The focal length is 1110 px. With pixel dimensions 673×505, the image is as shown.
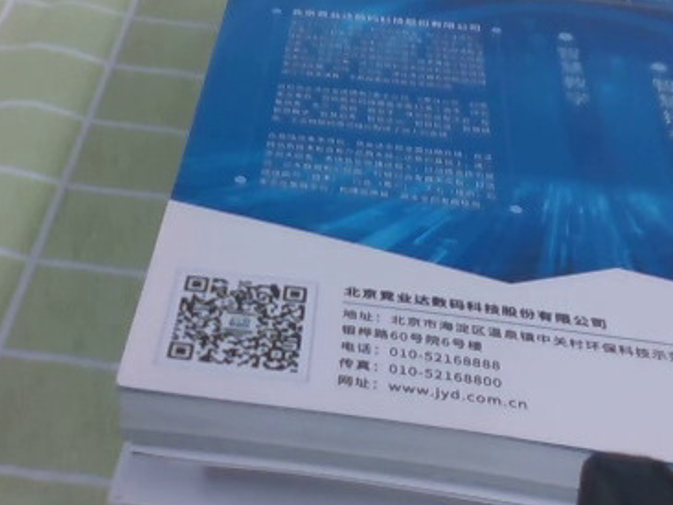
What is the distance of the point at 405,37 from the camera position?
0.332 m

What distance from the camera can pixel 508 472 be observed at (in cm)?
22.1

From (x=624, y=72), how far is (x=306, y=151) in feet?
0.336

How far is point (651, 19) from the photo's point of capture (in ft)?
1.163

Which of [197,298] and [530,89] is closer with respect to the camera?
[197,298]

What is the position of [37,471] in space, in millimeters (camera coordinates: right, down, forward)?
(-72, 53, 261)

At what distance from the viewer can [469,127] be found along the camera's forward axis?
296 millimetres

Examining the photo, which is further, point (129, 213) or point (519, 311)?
point (129, 213)

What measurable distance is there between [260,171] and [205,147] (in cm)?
1.7

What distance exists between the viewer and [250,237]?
25.2cm

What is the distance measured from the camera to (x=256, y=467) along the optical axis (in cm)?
22.2

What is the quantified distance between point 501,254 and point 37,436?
0.394 ft

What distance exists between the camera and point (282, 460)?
22.4 cm

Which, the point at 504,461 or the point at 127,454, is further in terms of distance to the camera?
the point at 127,454

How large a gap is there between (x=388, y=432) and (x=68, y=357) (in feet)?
0.366

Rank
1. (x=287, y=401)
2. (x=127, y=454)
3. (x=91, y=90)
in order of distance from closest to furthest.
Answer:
(x=287, y=401) < (x=127, y=454) < (x=91, y=90)

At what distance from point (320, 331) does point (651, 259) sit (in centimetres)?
8.1

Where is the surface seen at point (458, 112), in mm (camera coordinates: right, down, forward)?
(32, -37, 301)

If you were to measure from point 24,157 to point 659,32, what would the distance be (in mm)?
201

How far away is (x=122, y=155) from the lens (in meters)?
0.368

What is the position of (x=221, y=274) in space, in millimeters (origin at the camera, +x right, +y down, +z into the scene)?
(-25, 5, 241)

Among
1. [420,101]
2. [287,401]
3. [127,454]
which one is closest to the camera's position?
[287,401]

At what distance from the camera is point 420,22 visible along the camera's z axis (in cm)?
34.0
